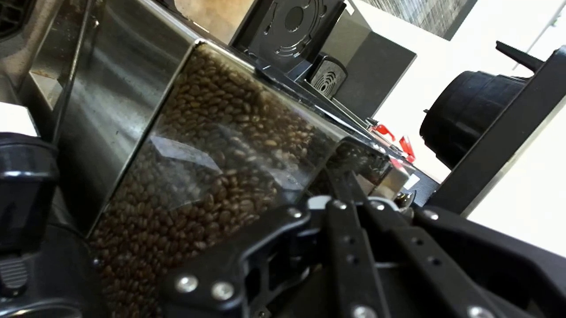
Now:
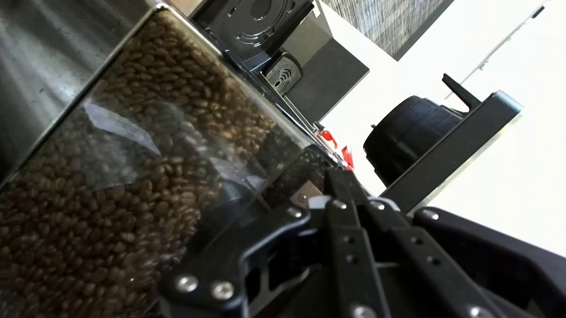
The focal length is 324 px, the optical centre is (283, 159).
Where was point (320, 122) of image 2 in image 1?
[373, 117]
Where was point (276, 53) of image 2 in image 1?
[317, 58]
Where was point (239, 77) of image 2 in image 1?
[273, 88]
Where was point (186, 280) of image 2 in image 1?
on the gripper
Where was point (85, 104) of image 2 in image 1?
[151, 137]
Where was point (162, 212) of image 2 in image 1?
[226, 220]
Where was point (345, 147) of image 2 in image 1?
[402, 138]
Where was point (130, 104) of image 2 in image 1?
[186, 130]
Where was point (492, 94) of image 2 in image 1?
[555, 51]
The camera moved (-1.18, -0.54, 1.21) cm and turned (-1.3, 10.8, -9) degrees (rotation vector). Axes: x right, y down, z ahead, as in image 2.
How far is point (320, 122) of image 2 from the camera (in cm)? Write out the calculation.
Same point in image 1: (373, 117)
Lens distortion: small
Without the rotation = (373, 117) rotated by (1.3, -10.8, 9) degrees = (316, 121)
Disparity in x = 316 - 320 = -4 px, too small to triangulate
Depth: about 93.2 cm
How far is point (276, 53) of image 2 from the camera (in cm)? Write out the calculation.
Same point in image 1: (317, 58)
Lens distortion: small
Without the rotation = (317, 58) rotated by (1.3, -10.8, 9) degrees = (272, 52)
Disparity in x = 272 - 276 = -4 px, too small to triangulate
Depth: about 76.9 cm
